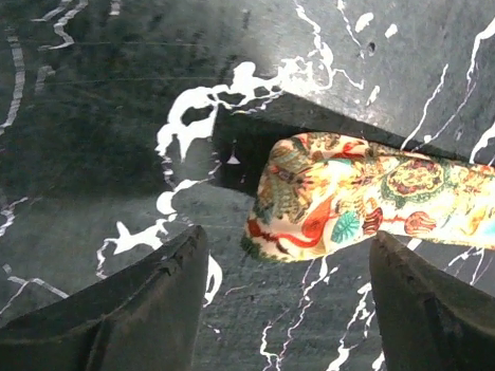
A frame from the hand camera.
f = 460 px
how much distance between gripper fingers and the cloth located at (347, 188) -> Approximately 1.0 inches.
